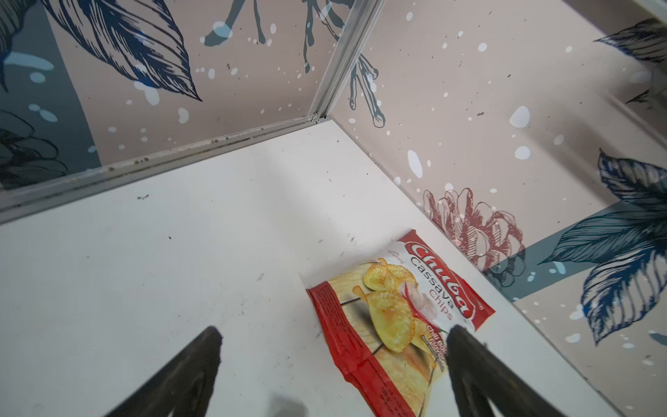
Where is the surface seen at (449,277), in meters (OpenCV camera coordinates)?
(0.193, 0.114, 0.385)

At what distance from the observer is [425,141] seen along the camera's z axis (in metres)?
0.525

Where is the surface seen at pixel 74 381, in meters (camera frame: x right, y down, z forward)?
(-0.207, 0.134, 0.188)

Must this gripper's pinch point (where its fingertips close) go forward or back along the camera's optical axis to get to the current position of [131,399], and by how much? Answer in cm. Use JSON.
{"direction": "back", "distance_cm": 3.2}

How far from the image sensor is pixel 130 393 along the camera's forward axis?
0.648ft

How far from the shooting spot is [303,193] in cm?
41.1

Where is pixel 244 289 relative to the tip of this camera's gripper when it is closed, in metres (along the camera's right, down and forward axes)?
(-0.105, 0.046, 0.188)

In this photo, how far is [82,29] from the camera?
226mm

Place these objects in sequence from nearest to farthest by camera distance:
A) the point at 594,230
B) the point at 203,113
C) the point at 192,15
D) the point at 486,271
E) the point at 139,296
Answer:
the point at 139,296 < the point at 192,15 < the point at 203,113 < the point at 594,230 < the point at 486,271

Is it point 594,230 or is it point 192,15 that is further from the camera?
point 594,230

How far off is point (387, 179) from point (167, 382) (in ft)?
1.729

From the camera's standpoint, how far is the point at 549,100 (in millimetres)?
390

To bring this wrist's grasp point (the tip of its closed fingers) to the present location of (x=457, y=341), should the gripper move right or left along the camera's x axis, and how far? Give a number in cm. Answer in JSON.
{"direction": "right", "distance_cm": 4.7}

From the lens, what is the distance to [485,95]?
435 mm

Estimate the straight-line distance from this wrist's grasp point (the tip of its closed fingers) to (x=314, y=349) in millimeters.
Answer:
218

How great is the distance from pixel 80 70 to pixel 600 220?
770mm

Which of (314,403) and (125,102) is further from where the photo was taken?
(125,102)

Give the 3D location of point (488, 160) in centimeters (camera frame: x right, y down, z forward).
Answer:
(31.6, -8.0, 47.3)

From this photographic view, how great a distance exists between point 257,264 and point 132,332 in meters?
0.131

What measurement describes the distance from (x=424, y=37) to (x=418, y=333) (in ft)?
1.589

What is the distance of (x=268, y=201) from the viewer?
36.8 cm

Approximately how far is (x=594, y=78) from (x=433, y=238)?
34.1cm

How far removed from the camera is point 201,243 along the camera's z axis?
28.9 cm

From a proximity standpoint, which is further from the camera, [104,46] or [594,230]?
[594,230]

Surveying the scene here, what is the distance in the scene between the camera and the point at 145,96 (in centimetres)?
31.0

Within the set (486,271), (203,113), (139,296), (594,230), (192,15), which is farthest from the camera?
(486,271)

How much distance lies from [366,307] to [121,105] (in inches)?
15.56
